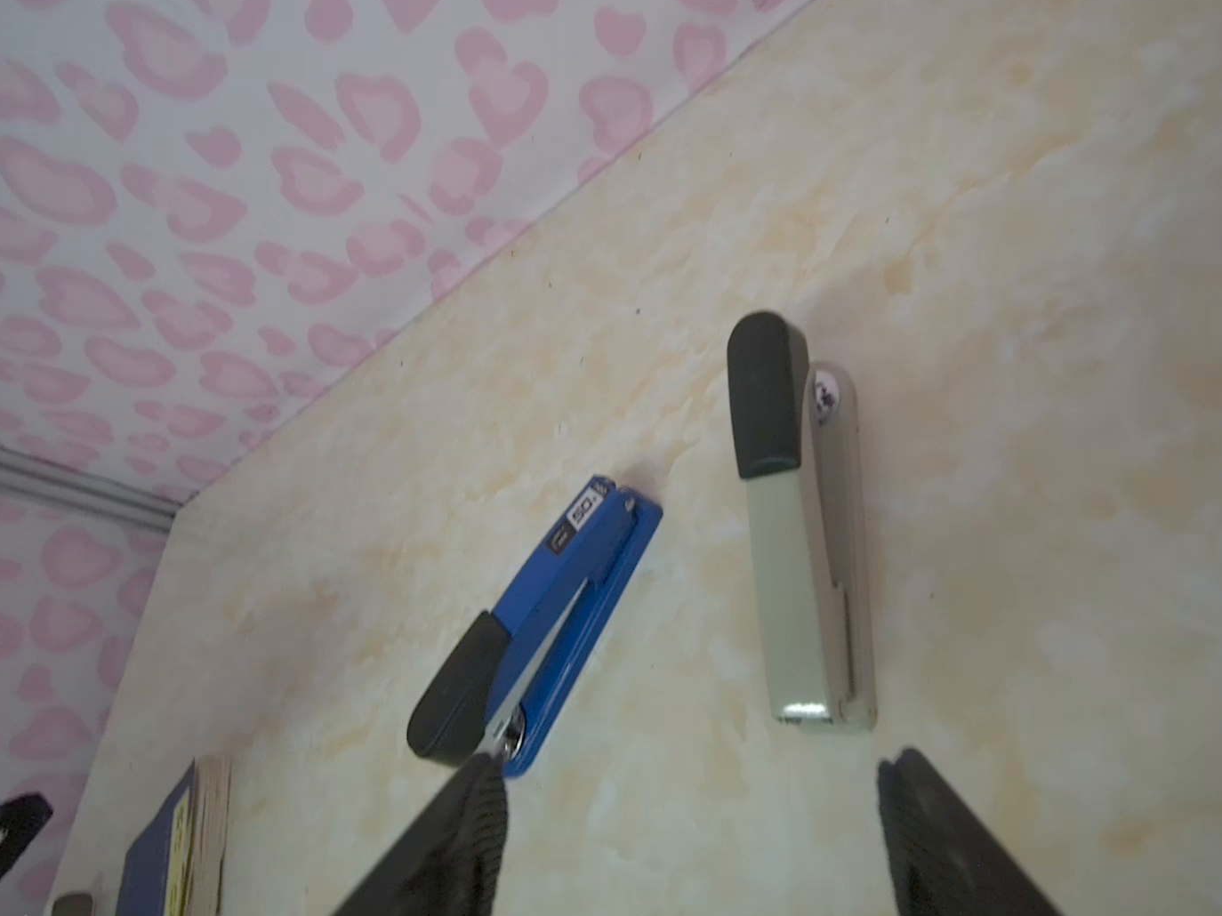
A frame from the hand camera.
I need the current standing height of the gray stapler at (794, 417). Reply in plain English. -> I'd say 6.6 cm.
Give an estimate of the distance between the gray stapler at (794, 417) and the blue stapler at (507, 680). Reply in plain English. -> It's about 17.4 cm.
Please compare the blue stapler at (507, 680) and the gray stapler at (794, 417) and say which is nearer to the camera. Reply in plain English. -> The gray stapler.
